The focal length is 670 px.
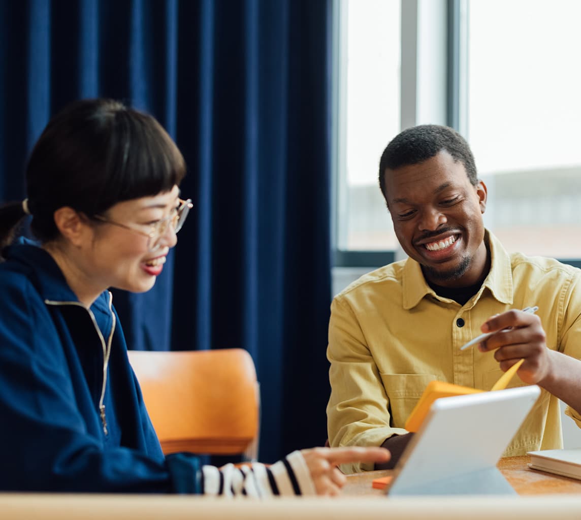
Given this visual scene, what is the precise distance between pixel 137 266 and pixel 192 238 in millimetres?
1441

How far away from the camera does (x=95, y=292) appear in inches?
41.0

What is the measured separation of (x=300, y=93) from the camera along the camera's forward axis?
2.79 metres

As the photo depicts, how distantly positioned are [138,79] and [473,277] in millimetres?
1301

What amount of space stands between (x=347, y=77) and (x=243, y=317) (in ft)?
3.88

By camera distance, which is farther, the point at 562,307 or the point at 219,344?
the point at 219,344

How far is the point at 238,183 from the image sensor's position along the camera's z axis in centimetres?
258

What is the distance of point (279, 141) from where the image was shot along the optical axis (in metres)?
2.70

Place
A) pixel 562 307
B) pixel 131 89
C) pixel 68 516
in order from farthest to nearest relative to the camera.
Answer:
1. pixel 131 89
2. pixel 562 307
3. pixel 68 516

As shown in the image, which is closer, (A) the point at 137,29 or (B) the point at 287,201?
(A) the point at 137,29

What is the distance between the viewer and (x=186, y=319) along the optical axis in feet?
8.04

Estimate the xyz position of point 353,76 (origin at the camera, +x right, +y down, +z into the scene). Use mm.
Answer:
(275, -806, 2945)

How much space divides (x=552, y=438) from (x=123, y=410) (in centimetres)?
99

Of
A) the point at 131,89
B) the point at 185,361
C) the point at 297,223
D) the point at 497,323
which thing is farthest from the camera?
the point at 297,223

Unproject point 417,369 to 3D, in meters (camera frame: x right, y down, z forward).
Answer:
(0.29, 0.25, 1.53)

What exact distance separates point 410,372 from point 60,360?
2.88 feet

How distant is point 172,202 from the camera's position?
1049mm

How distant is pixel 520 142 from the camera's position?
98.5 inches

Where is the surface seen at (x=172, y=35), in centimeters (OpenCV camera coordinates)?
(-41, -78, 232)

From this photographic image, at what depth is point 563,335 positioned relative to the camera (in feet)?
5.00

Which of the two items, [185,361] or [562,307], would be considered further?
[185,361]

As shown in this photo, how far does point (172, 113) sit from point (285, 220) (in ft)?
2.22

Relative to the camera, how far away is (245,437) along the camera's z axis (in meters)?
1.87
